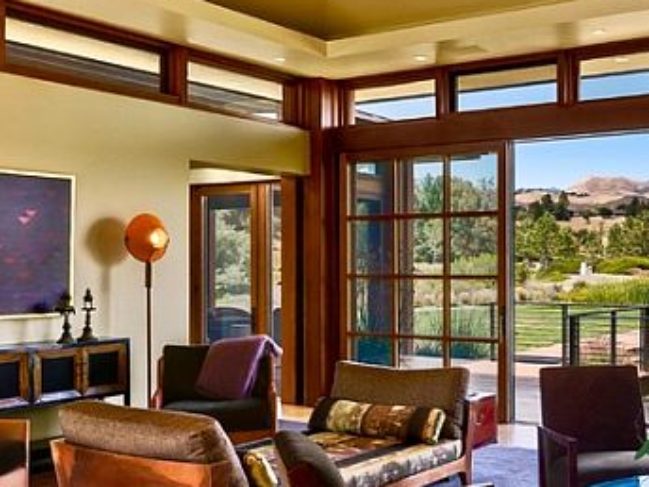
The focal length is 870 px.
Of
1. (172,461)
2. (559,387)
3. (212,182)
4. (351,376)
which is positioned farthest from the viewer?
(212,182)

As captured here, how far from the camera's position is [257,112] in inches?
316

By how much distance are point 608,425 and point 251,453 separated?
5.87ft

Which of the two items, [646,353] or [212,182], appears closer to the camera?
[646,353]

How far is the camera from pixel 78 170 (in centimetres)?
663

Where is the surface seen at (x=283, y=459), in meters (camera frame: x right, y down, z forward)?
(-0.10, 0.63, 2.62)

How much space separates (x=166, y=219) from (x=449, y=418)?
3.12 metres

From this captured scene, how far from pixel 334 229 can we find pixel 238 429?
2.63 m

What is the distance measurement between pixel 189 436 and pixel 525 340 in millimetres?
5646

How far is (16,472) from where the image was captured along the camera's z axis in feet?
16.4

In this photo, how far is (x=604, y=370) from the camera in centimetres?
440

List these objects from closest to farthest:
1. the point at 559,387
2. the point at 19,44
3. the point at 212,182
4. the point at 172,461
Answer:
the point at 172,461 → the point at 559,387 → the point at 19,44 → the point at 212,182

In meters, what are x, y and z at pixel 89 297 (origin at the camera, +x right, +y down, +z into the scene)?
(-1.57, 0.38, 6.63)

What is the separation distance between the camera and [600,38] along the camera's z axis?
20.7ft

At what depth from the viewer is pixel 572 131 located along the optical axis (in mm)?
6606

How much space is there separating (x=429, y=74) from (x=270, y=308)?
2.82 m

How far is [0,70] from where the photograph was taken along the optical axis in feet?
20.5

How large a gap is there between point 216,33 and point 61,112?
1.20 metres

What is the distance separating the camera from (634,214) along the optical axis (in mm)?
9667

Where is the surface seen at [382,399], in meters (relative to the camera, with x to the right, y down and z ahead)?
(0.35, 0.92, 5.15)

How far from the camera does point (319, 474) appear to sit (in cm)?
260

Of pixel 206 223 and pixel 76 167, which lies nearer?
pixel 76 167

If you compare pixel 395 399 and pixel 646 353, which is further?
pixel 646 353
